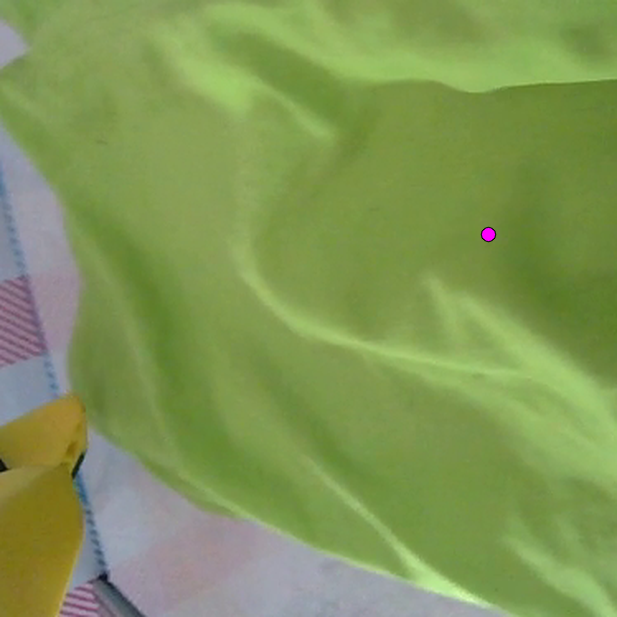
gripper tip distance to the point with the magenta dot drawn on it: 7.3 centimetres
